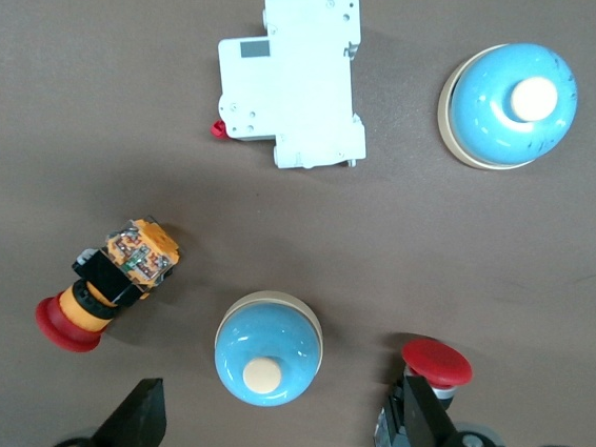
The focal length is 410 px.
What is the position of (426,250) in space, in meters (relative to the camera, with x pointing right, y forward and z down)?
(0.075, 0.235, 0.016)

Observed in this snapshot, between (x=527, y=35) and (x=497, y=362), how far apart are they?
0.19 metres

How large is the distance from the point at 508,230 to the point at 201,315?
0.19 metres

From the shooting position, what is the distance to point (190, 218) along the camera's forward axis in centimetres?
23.8

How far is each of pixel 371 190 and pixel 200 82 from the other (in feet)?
0.36

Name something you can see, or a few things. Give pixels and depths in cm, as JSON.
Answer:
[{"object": "blue bell", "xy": [267, 349], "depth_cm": 21.0}]

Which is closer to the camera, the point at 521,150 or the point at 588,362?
the point at 521,150

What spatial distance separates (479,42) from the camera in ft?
0.71

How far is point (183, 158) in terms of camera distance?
0.762 ft

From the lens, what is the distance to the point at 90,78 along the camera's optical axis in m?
0.23

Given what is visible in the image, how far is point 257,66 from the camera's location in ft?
0.62

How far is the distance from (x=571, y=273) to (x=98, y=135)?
0.28 metres

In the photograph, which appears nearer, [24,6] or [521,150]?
[521,150]

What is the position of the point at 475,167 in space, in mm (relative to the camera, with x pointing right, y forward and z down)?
(99, 224, -31)

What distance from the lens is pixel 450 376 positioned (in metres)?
0.20

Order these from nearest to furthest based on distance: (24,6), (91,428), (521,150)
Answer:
(521,150), (24,6), (91,428)

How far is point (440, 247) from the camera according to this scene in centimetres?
23.5

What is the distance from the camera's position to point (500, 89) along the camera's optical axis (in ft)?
0.62
